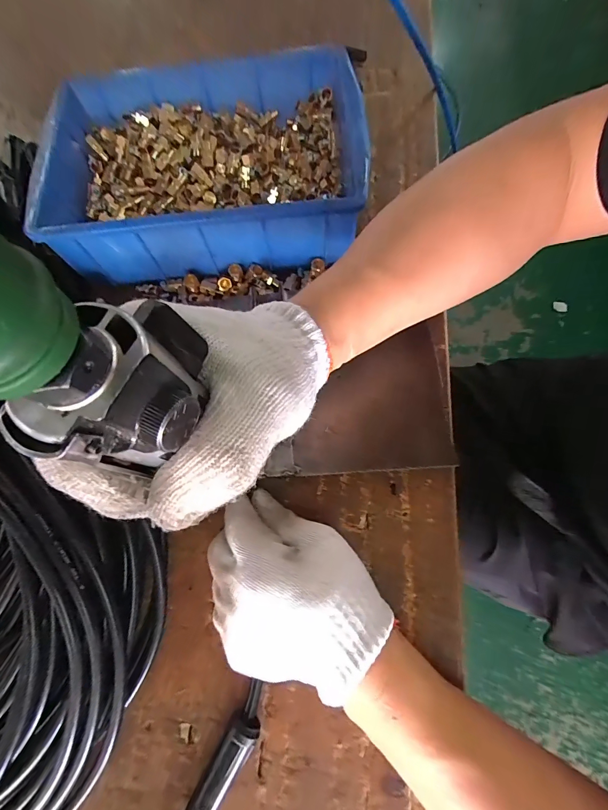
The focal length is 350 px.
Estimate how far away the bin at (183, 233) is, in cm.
35.4
